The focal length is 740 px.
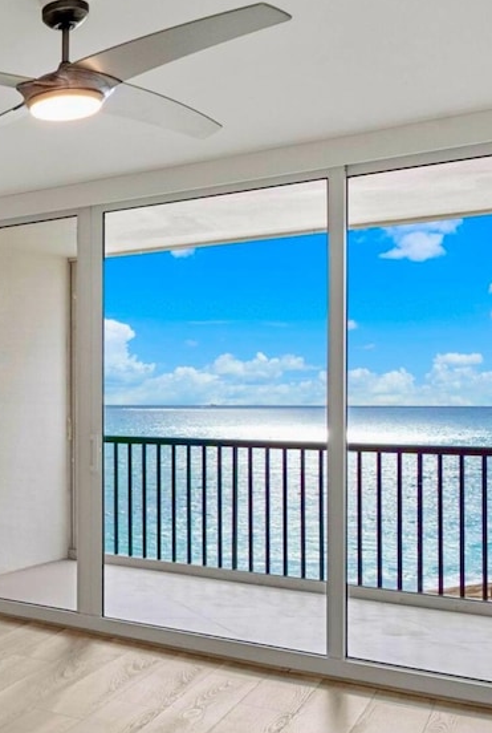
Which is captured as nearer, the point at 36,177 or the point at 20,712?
the point at 20,712

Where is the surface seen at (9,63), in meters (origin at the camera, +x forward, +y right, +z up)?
(2.59, -0.82, 1.05)

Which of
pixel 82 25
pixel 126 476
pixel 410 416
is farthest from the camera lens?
pixel 126 476

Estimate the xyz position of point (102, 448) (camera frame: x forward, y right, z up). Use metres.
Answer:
(4.16, -0.82, -0.47)

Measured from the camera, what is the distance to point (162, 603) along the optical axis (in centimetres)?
389

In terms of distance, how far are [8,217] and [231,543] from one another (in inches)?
94.4

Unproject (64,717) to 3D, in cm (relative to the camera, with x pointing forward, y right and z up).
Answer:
(294, -74, -144)

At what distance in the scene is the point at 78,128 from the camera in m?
3.27

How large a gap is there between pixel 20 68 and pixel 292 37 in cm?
97

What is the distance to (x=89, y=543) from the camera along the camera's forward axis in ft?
13.6

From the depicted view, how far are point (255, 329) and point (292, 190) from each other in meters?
0.71

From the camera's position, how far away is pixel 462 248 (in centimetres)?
331

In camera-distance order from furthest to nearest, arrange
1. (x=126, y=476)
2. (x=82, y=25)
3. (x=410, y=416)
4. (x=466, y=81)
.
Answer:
(x=126, y=476), (x=410, y=416), (x=466, y=81), (x=82, y=25)

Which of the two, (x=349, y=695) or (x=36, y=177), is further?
(x=36, y=177)

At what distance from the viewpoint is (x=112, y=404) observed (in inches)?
163

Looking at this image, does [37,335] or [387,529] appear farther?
[37,335]

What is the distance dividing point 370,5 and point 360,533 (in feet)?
7.34

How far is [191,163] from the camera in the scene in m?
3.86

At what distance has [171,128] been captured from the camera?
246cm

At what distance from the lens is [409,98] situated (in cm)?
306

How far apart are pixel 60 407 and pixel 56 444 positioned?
22 cm

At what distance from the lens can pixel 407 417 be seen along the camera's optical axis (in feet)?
11.3

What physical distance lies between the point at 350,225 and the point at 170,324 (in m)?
1.06
